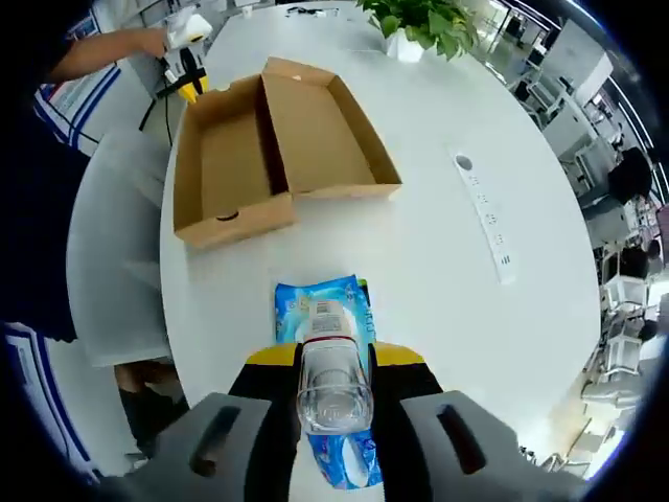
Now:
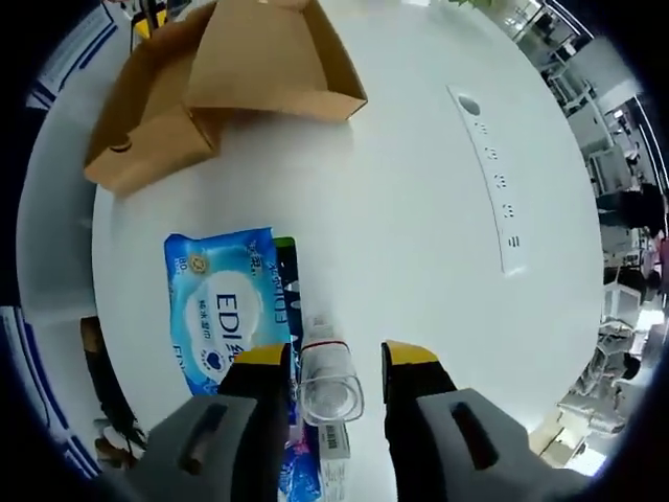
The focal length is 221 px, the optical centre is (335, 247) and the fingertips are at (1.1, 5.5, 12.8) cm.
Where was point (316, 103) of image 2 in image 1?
[374, 192]
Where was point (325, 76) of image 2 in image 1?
[366, 161]
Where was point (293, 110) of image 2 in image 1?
[357, 194]
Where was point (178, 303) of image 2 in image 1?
[288, 333]
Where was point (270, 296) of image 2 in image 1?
[362, 320]
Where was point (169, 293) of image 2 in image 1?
[276, 326]
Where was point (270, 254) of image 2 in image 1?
[360, 291]
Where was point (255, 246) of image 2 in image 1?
[350, 287]
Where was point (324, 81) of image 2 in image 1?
[367, 165]
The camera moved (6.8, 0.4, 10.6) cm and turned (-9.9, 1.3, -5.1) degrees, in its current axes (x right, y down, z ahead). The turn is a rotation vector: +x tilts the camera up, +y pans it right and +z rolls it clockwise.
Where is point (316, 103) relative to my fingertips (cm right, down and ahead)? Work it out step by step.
Match in image 1: (374, 192)
Lens distortion: too large to triangulate
Estimated depth ≈ 16.0 cm
Right of the camera ≈ -1.6 cm
Down from the camera ≈ -12.3 cm
Offset = (right, down, depth) - fingertips = (-1.6, -12.3, 16.0) - (1.1, 5.5, 12.8) = (-2.7, -17.8, 3.2) cm
Would the fingertips close on that exact spot? no
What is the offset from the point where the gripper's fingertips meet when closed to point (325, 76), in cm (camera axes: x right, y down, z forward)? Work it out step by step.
Match in image 1: (366, 161)
Lens distortion: too large to triangulate
Estimated depth ≈ 20.3 cm
Right of the camera ≈ -1.1 cm
Down from the camera ≈ -20.1 cm
Offset = (right, down, depth) - fingertips = (-1.1, -20.1, 20.3) - (1.1, 5.5, 12.8) = (-2.2, -25.6, 7.5) cm
Would the fingertips close on that exact spot? no
